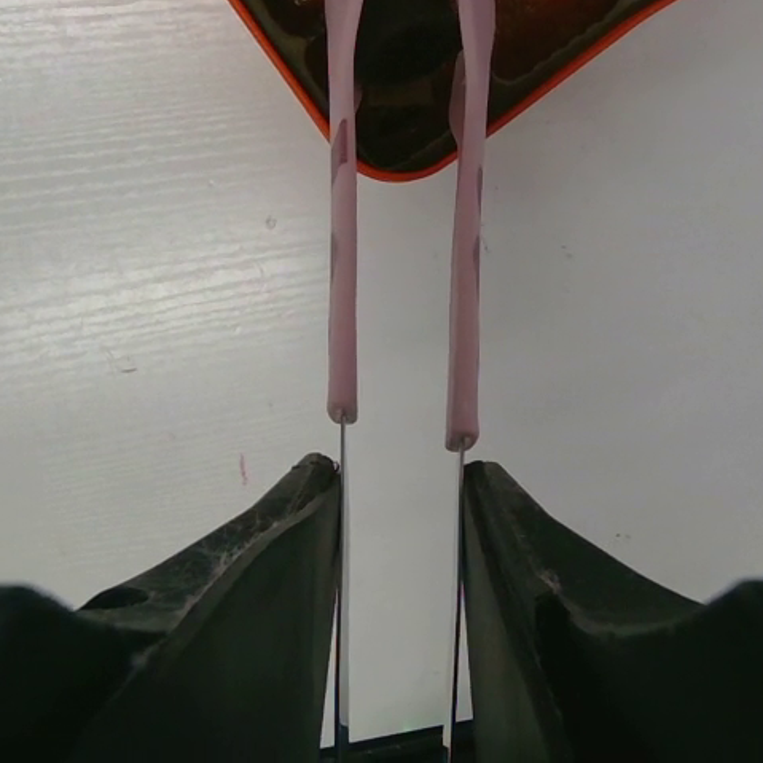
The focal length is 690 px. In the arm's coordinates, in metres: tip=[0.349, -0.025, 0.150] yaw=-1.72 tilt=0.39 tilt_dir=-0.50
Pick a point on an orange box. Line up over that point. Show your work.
Orange box: at (555, 31)
Going straight down, the gripper lands at: (356, 253)
Offset right in the image ~ 0.056 m
Offset up in the image ~ 0.080 m
Image right, in the arm's axes = (cos(yaw), sin(yaw)) = (cos(-1.72), sin(-1.72)) = (-0.149, -0.989)
Image up, in the arm's axes = (-sin(yaw), cos(yaw)) = (0.989, -0.149)
Move = offset right * image right + offset up * image up = 0.056 * (-0.149, -0.989) + 0.080 * (0.989, -0.149) = (0.071, -0.067) m
Target = tip + move = (0.349, -0.025) + (0.071, -0.067) = (0.420, -0.092) m
Distance to move = sqrt(0.071**2 + (-0.067)**2) = 0.098 m
Already lined up (within 0.02 m)? 0.098 >= 0.02, so no
